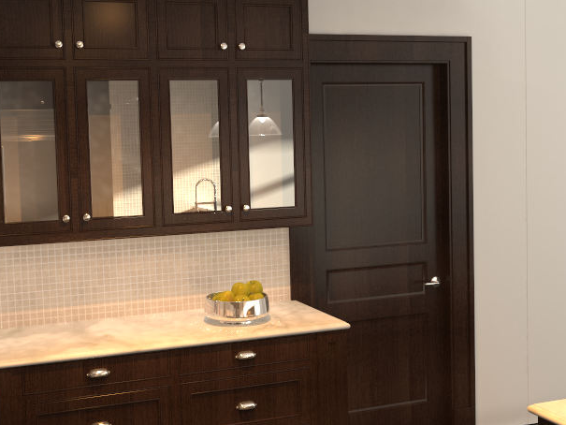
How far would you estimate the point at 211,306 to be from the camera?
388 centimetres

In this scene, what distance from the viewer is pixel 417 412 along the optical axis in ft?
16.2

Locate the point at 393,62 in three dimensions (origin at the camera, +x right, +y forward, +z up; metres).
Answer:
(0.61, 4.62, 0.84)

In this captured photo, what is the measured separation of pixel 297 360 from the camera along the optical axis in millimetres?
3855

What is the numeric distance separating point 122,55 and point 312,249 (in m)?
1.50

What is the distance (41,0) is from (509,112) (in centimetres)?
279

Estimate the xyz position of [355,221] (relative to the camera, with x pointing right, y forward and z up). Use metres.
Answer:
(0.41, 4.71, -0.05)

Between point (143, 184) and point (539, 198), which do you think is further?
point (539, 198)

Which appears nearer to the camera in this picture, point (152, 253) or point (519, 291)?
point (152, 253)

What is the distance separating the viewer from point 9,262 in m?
3.90

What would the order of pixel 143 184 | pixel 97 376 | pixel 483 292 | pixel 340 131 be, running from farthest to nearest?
pixel 483 292 > pixel 340 131 > pixel 143 184 > pixel 97 376

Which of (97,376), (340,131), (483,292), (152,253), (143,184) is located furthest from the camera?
(483,292)

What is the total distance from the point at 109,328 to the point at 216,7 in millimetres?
1600

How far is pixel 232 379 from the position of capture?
3.73 meters

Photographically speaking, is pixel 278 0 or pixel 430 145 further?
pixel 430 145

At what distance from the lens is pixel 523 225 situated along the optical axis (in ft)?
16.6

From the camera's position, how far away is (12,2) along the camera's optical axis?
11.6 ft

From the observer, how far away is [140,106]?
3.79 m

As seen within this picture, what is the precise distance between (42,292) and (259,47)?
1.59 metres

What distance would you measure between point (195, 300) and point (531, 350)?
2176mm

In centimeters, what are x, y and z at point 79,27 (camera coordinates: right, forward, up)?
(-92, 365, 83)

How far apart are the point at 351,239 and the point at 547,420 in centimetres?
214

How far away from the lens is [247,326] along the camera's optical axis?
153 inches
